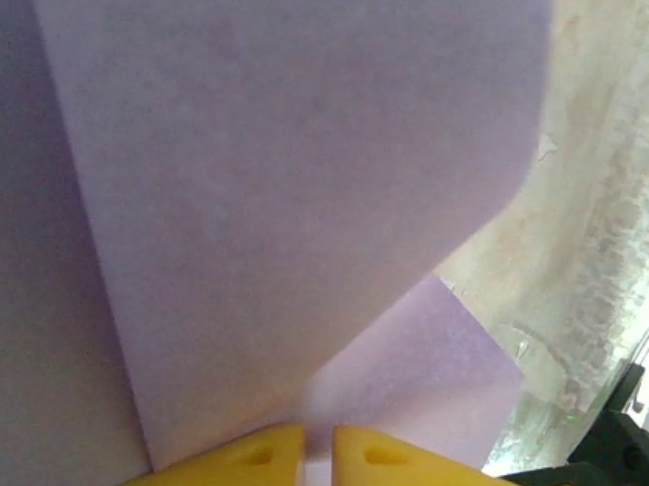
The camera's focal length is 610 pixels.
Between the point at (333, 415) and the point at (104, 444), the nearer to the camera turns out to be the point at (104, 444).
Between the point at (271, 345) and the point at (168, 240), the nearer to the camera turns out to be the point at (168, 240).
Between the point at (508, 251) and the point at (138, 25), the nearer to the camera turns out to be the point at (138, 25).
From where the picture was taken, the point at (401, 455) is about 0.080 m away.
As the crow flies, the point at (271, 345) to the point at (138, 25) is 0.053 m.
Measured point to point, the point at (401, 455) and the point at (333, 415) are 0.033 m apart.
Going straight from the point at (168, 240) to the point at (104, 444) covers 0.025 m.
